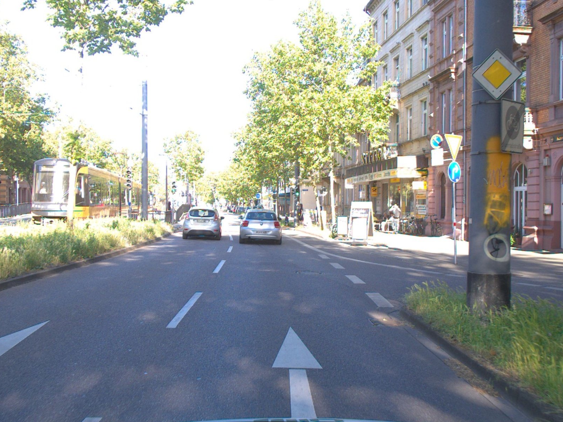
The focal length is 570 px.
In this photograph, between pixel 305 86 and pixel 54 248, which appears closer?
pixel 54 248

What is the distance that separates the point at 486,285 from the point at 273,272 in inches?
189

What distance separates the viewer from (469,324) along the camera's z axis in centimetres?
641

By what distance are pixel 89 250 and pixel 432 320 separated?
32.9 feet

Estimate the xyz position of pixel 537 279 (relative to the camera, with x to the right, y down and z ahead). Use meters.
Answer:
(6.05, 1.53, 13.60)

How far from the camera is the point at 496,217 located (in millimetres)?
24806

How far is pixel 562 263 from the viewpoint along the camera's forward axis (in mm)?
17009

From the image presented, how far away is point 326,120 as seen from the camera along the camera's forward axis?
108 ft

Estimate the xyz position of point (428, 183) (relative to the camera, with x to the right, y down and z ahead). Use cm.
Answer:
(835, -152, 3249)

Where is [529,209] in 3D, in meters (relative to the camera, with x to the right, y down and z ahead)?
(9.73, -0.07, 22.54)

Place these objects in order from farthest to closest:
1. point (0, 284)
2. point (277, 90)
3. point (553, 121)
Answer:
point (277, 90)
point (553, 121)
point (0, 284)

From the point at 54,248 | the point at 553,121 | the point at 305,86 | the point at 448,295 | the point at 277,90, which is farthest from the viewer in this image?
the point at 305,86

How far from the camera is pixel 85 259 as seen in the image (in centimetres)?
1391

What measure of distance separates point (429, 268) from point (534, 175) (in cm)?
898

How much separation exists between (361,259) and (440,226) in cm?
1293

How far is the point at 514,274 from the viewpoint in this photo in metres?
15.1

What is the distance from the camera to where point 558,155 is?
20905 mm

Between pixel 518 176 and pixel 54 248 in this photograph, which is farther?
pixel 518 176

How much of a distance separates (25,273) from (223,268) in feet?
15.8

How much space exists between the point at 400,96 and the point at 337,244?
49.7 ft

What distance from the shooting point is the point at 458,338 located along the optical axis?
634 cm

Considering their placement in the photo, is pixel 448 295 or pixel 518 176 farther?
pixel 518 176

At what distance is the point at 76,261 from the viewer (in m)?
13.1
